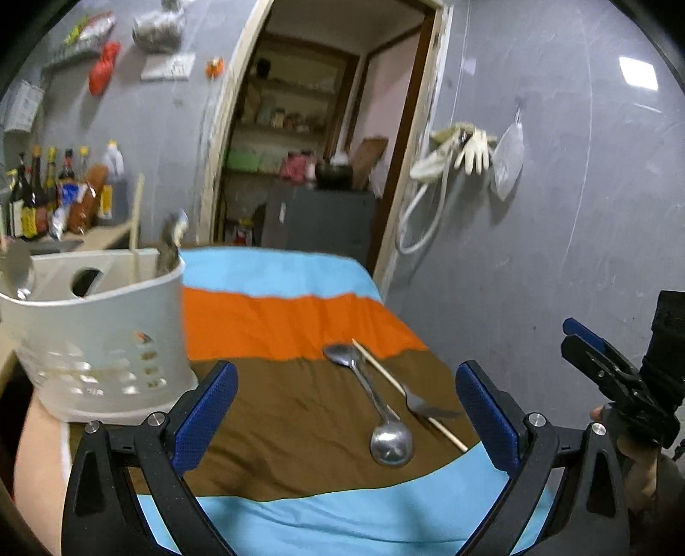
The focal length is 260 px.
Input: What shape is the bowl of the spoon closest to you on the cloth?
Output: Rounded, like an oval
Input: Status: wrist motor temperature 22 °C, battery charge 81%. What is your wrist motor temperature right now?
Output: 22 °C
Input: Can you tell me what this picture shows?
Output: It shows metal utensils and a thin wooden stick lying on a striped cloth, with a white basket of utensils beside them and my gripper's blue-padded jaws in front.
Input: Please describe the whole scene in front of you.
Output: A cloth with blue, orange and brown stripes covers a surface, with metal utensils and a thin stick lying on it and a white utensil basket on the left. Behind it are grey walls, with bottles on the left, a doorway in the middle and pale gloves hanging on the right. My gripper's dark jaws with blue pads reach in from the bottom.
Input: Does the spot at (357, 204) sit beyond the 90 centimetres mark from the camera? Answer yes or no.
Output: Yes
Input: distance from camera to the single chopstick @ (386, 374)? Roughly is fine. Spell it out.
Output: Twenty-nine centimetres
